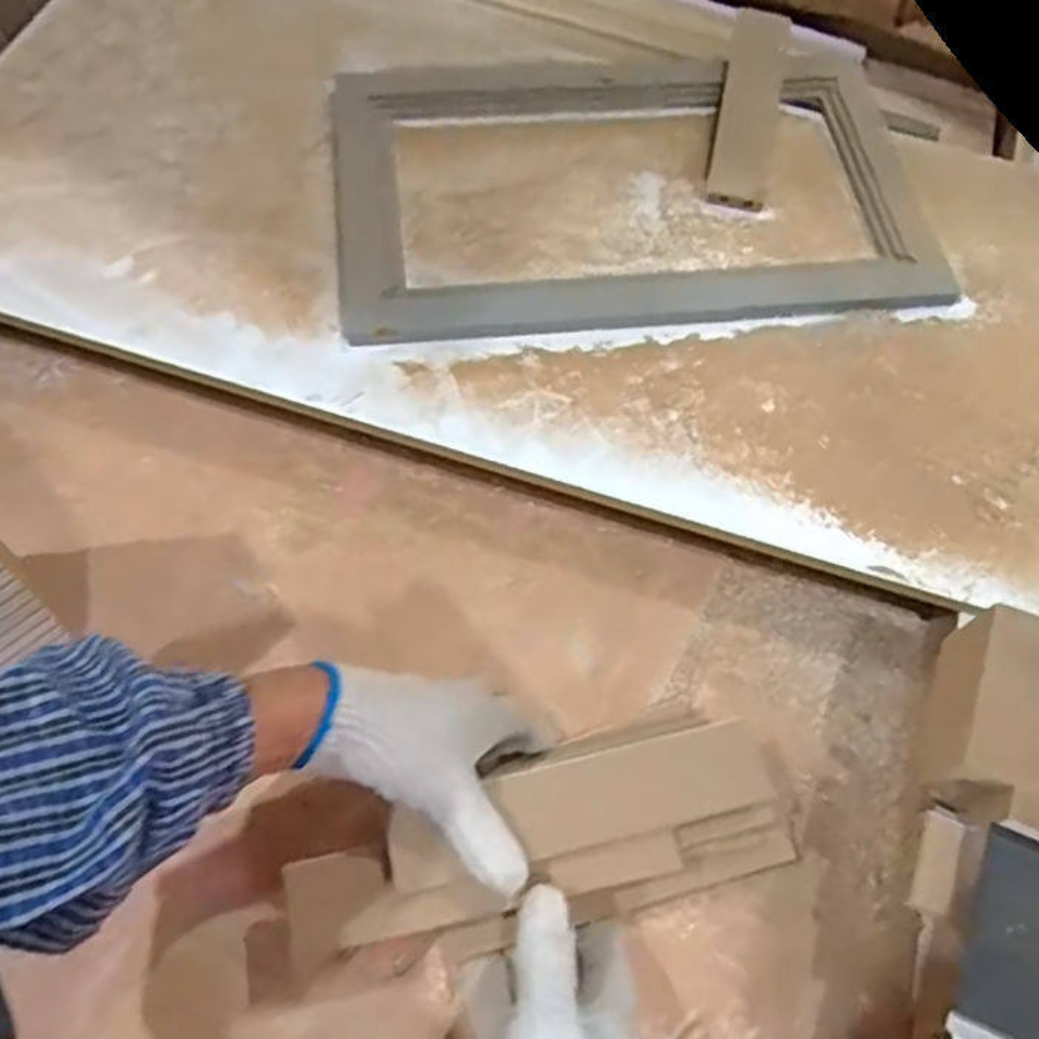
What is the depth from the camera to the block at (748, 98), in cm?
69.9
